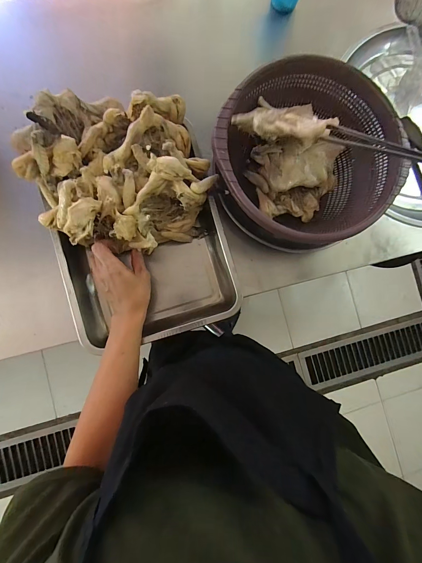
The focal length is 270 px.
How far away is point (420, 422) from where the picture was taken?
5.596ft

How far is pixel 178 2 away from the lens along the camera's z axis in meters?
0.61

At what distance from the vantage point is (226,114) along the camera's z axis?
44.7 cm

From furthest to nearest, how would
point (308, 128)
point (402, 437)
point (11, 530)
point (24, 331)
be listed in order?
1. point (402, 437)
2. point (24, 331)
3. point (308, 128)
4. point (11, 530)

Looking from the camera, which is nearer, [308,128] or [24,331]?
[308,128]

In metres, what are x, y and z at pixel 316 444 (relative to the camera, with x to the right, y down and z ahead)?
(0.097, 0.149, 0.250)

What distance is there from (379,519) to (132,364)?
1.112ft

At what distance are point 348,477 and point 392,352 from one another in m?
1.62

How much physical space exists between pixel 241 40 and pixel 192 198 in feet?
1.68

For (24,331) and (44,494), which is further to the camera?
(24,331)

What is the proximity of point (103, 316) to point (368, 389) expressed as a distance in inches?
59.79

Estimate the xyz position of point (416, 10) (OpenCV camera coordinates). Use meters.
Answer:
(0.403, -0.532, 0.535)

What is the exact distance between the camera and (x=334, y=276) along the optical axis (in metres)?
1.47

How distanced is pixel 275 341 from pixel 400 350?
0.76 m

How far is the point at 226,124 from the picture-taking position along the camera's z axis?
1.456 feet

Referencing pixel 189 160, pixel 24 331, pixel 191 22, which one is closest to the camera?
pixel 189 160

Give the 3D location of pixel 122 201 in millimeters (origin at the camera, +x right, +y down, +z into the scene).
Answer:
(-144, -131, 445)

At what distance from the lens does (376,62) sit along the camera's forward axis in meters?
0.69

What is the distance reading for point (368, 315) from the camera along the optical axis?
4.918 feet

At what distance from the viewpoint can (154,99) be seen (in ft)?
1.49

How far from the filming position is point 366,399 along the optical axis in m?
1.46

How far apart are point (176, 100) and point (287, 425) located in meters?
0.52
